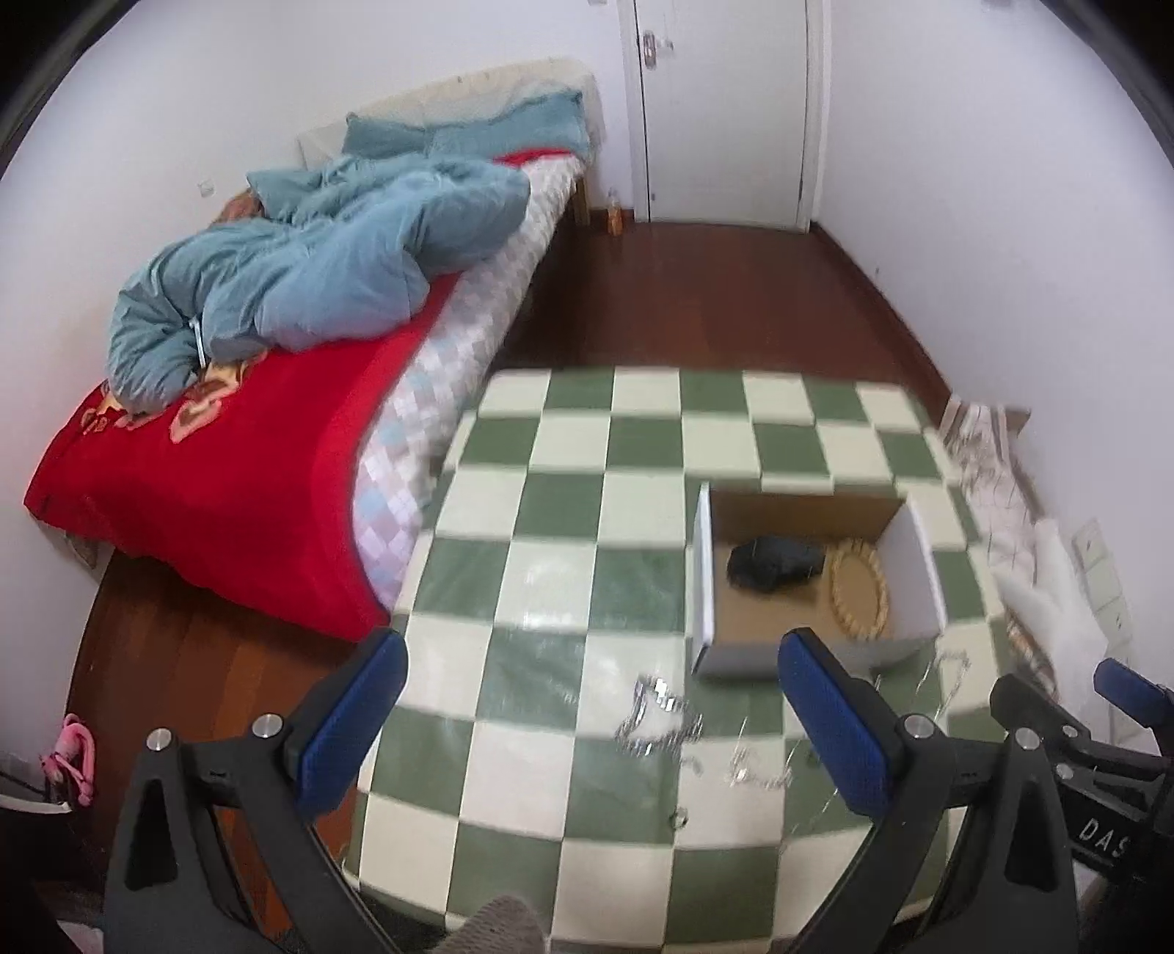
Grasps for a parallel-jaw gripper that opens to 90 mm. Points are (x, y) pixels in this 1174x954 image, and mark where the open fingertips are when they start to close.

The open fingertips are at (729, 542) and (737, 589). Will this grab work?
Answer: No

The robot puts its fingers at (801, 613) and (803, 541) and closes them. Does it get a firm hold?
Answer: Yes

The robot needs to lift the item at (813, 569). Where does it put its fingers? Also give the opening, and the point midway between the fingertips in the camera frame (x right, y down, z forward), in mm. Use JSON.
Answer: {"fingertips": [[726, 547], [819, 581]], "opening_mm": 82, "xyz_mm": [143, 52, 330]}

